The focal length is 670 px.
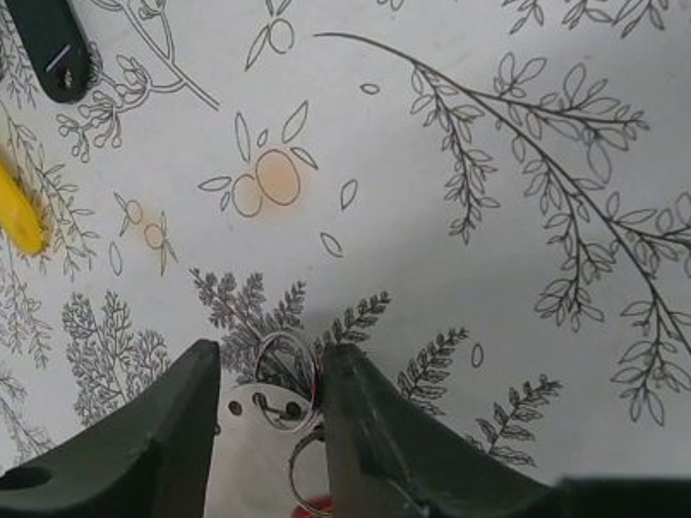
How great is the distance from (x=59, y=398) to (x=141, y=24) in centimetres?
12.4

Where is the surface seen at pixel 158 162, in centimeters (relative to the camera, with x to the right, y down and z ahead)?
(-4.8, -2.5, 16.6)

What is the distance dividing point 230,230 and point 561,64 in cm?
8.2

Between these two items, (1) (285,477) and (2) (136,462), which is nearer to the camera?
(2) (136,462)

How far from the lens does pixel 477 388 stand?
140 mm

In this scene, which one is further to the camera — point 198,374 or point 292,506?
point 292,506

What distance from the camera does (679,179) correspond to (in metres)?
0.114

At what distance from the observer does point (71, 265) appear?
19.2cm

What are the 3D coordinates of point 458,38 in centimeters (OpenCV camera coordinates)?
(2.0, -4.0, 12.5)

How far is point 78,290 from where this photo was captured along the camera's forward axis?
193 mm

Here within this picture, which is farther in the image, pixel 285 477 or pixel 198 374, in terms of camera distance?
pixel 285 477

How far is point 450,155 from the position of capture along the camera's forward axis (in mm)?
131

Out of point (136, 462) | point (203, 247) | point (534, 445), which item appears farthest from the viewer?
point (203, 247)

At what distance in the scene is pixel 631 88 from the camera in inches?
4.51

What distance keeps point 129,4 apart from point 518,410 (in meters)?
0.129

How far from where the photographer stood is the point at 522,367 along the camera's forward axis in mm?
134

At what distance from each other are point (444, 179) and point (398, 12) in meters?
0.033

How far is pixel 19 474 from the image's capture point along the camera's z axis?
0.234 ft

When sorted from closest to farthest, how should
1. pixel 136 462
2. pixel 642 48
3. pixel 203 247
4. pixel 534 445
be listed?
pixel 136 462 → pixel 642 48 → pixel 534 445 → pixel 203 247

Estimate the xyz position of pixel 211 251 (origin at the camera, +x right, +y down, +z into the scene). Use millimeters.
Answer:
(-34, -2, 165)

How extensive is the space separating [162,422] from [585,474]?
0.281 feet

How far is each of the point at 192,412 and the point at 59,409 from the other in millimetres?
133

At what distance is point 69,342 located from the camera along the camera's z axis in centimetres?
20.1
